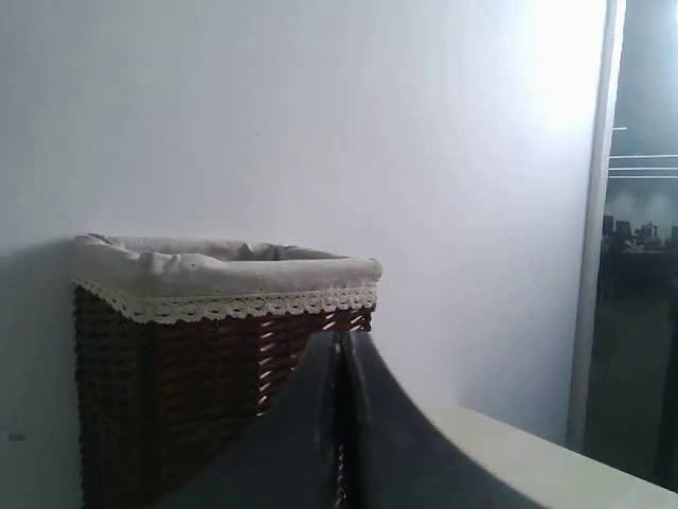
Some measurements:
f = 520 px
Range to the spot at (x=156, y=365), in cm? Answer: Maybe 48.1 centimetres.
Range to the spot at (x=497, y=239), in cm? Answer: Maybe 121.5 centimetres.
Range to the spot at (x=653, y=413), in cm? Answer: Maybe 208.8 centimetres.
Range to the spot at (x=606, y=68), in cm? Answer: Maybe 140.9 centimetres.
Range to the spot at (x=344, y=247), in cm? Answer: Maybe 92.7 centimetres.
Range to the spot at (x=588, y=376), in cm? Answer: Maybe 149.2 centimetres.
